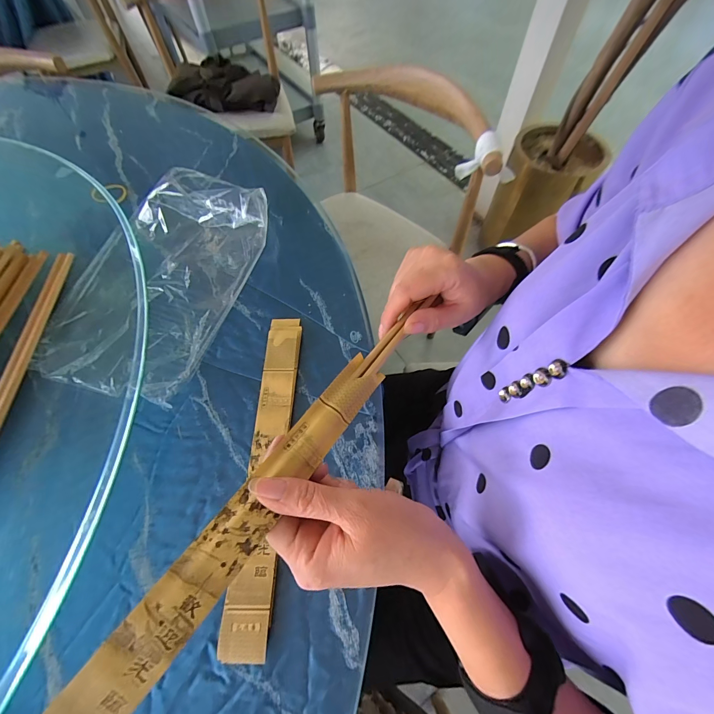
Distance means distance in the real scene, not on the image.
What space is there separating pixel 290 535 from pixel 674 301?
0.229m

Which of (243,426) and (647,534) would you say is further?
(243,426)

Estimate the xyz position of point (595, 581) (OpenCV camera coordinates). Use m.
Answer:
(0.119, 0.112, 0.167)

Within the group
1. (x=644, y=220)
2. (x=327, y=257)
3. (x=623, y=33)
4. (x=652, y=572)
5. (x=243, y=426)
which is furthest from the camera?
(x=623, y=33)

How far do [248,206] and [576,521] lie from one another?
427 millimetres

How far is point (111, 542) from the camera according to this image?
0.892 feet

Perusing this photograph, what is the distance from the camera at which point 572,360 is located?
7.89 inches

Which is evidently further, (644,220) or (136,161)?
(136,161)

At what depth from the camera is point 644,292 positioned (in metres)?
0.175

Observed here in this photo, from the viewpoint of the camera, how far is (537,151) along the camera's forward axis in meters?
1.180

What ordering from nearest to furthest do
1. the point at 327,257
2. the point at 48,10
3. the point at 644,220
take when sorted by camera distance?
1. the point at 644,220
2. the point at 327,257
3. the point at 48,10

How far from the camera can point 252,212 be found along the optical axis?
0.407 metres

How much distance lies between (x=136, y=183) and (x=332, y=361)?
16.58 inches

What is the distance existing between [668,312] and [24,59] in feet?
4.734

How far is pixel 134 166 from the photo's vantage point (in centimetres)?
51.1

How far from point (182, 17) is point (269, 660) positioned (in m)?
2.127

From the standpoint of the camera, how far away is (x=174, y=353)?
0.352 metres

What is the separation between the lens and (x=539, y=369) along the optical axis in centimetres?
21.7

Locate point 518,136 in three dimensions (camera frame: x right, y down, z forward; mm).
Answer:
(540, -738, 1127)

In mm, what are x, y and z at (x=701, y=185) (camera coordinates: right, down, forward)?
(162, -81, 158)

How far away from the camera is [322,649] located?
0.238m

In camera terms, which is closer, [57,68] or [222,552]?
[222,552]

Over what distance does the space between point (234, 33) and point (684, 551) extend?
2.063 metres
